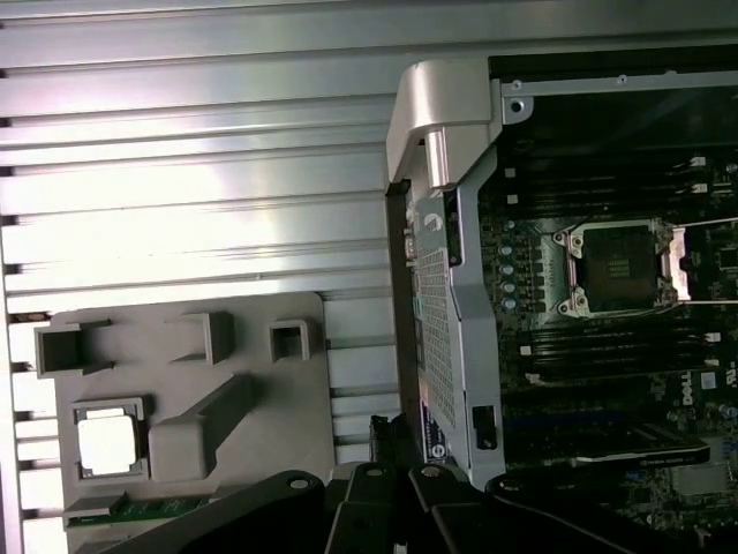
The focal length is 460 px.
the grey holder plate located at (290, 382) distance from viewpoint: 37 centimeters.
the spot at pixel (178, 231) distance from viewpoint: 37 centimeters.
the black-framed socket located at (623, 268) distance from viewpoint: 36 centimeters.
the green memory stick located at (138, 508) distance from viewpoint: 35 centimeters.
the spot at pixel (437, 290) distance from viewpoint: 25 centimeters.
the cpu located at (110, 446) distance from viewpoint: 35 centimeters.
